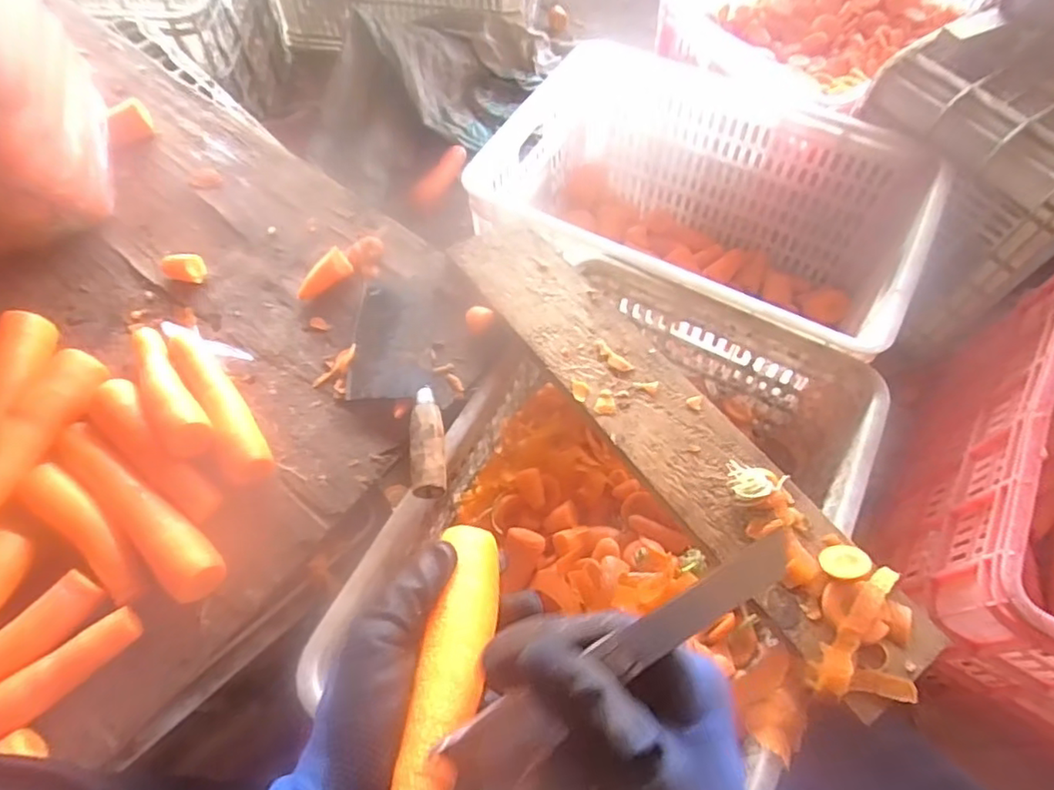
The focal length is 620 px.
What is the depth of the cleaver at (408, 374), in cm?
58.8
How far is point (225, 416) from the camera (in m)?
0.542
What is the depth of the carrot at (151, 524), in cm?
50.8
